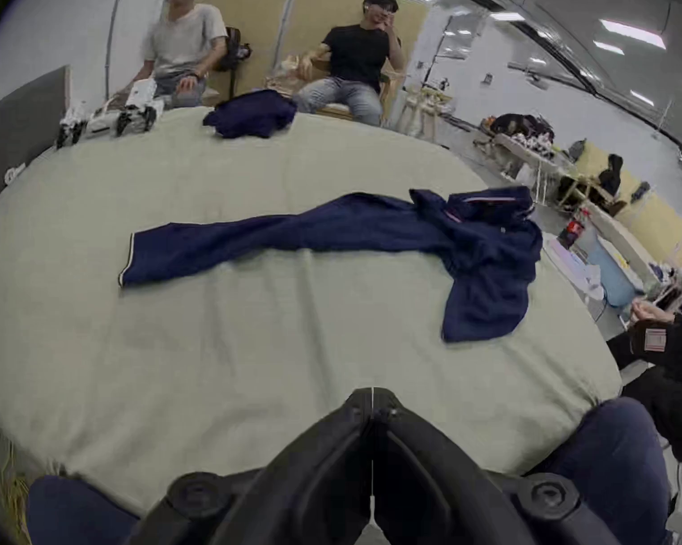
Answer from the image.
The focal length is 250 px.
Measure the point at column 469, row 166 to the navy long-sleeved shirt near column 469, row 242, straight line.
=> 119.4 in
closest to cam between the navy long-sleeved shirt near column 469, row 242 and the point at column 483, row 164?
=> The navy long-sleeved shirt near column 469, row 242
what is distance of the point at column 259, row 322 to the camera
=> 10.1 in
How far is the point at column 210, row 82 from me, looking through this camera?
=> 53.2 in
